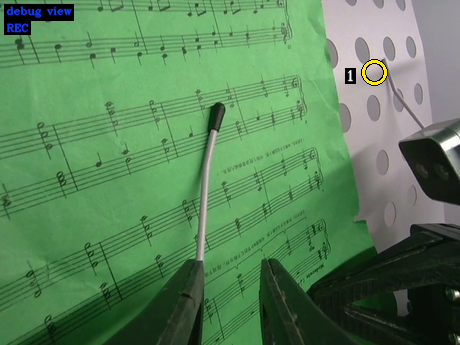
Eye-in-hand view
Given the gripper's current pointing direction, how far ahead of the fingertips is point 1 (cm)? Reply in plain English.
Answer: 15.4 centimeters in the pointing direction.
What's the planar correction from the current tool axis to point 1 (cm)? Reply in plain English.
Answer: Move the gripper 10.8 centimeters to the right and 5.2 centimeters up.
